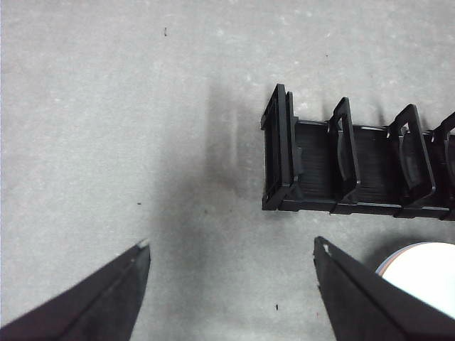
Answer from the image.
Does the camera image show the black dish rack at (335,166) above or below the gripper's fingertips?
Above.
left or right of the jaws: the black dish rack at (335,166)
Right.
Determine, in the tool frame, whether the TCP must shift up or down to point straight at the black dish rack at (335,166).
Down.
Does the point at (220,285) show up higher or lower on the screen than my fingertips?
Lower.
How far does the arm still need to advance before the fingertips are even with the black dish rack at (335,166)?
26.3 centimetres.
